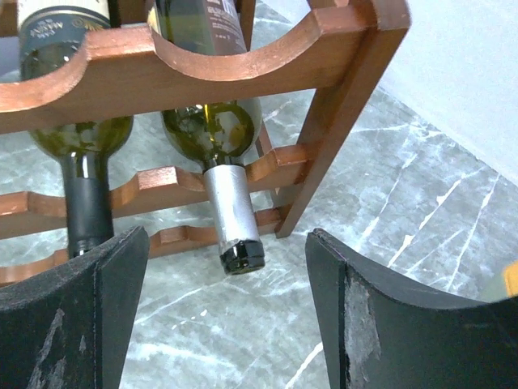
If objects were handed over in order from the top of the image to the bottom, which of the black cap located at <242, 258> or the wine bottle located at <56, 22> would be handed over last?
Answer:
The black cap
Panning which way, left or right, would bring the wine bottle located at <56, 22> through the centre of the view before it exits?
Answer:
Left
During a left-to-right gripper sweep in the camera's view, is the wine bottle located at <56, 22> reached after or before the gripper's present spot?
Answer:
Before
